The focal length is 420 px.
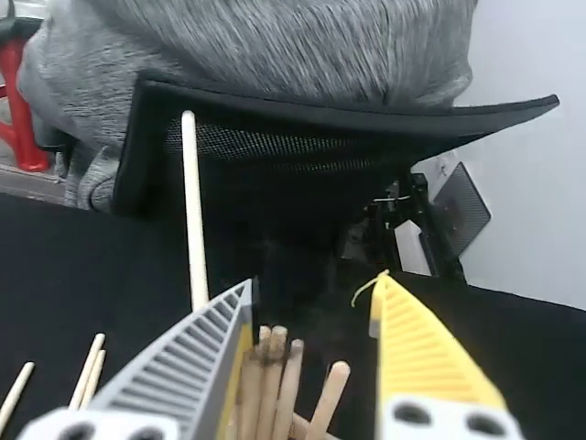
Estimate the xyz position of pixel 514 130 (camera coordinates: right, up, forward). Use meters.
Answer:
(0.676, 0.247, 1.222)

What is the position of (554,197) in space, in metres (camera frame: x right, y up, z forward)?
(0.670, 0.044, 1.031)

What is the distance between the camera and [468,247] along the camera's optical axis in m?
1.318

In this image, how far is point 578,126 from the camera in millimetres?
1006

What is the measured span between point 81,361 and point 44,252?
11.1 centimetres

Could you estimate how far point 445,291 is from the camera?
1.495 ft

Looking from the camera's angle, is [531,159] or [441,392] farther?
[531,159]

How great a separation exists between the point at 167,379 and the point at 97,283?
297mm

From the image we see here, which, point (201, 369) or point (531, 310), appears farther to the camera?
point (531, 310)

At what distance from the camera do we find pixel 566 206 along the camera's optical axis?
3.244 ft

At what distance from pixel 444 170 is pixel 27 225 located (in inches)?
57.51

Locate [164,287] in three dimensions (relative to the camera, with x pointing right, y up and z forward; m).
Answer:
(-0.104, -0.063, 0.364)

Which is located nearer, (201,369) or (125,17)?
(201,369)

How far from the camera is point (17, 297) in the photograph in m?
0.325

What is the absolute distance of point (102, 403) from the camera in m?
0.077

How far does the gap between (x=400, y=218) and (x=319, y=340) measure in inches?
51.47

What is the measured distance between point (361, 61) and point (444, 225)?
1.207 metres

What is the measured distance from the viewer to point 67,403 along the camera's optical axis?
280 mm

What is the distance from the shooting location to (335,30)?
1.192ft

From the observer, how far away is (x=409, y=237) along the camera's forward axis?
1.465 m

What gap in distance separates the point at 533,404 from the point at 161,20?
17.84 inches

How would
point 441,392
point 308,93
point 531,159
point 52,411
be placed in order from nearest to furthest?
1. point 441,392
2. point 52,411
3. point 308,93
4. point 531,159

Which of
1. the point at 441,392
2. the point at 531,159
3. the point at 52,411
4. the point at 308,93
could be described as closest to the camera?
the point at 441,392
